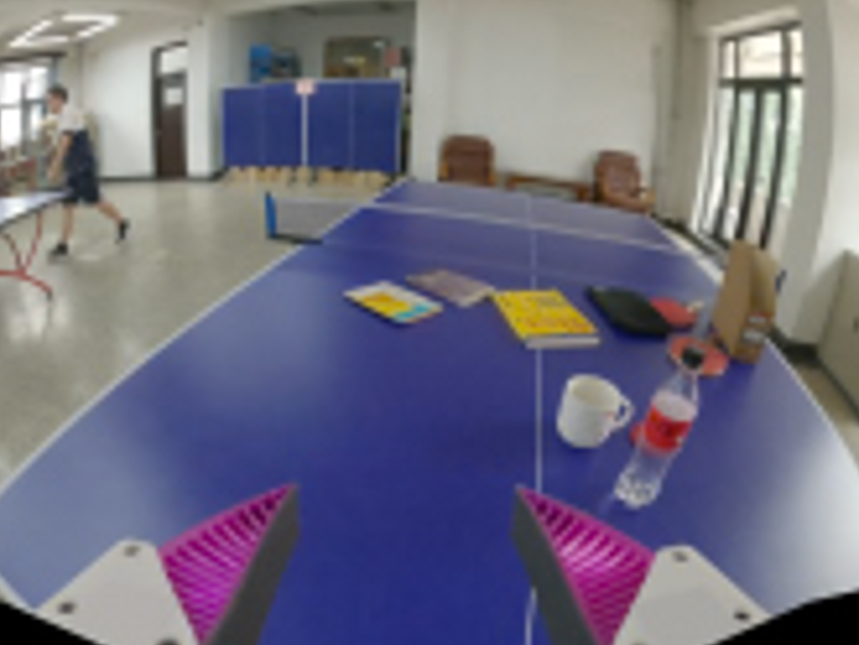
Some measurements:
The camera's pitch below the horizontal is 26 degrees.
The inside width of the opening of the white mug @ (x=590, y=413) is 0.082 m.
